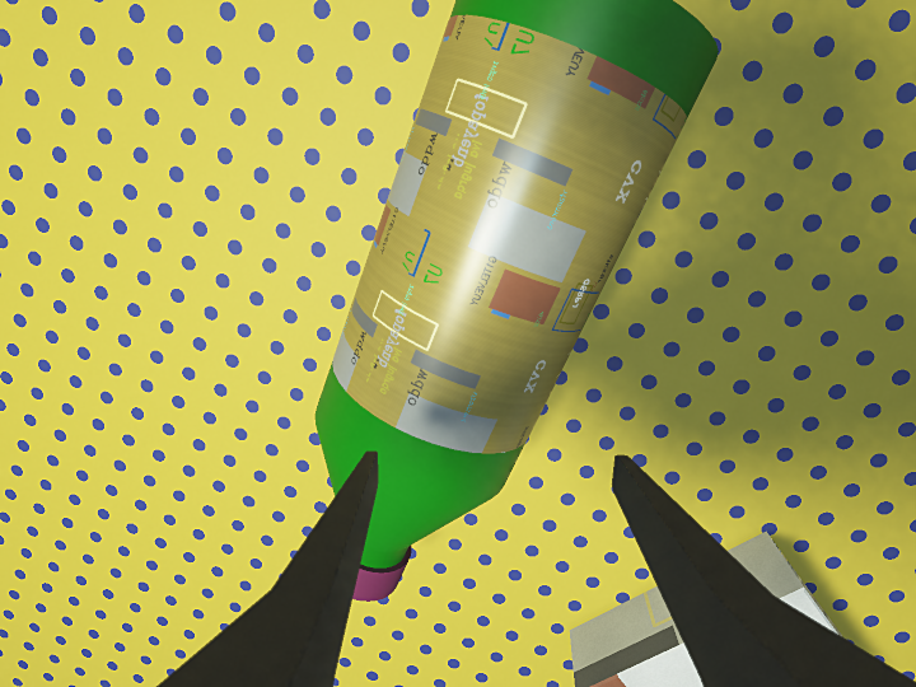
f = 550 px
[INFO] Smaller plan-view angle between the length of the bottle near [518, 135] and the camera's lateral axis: 68°
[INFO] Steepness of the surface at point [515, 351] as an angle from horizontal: 27°
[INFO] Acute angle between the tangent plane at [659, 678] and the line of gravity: 90°
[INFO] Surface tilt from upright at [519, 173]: 88°
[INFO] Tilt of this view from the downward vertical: 18°
